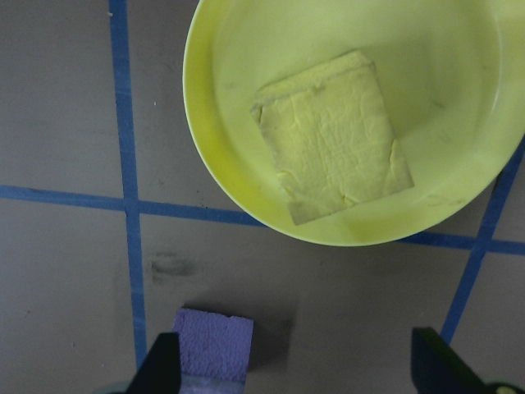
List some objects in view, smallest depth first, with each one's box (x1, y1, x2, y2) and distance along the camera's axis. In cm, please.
yellow square cloth: [251, 51, 413, 224], 16.9 cm
yellow plate: [183, 0, 525, 245], 21.0 cm
purple block: [173, 309, 253, 383], 26.8 cm

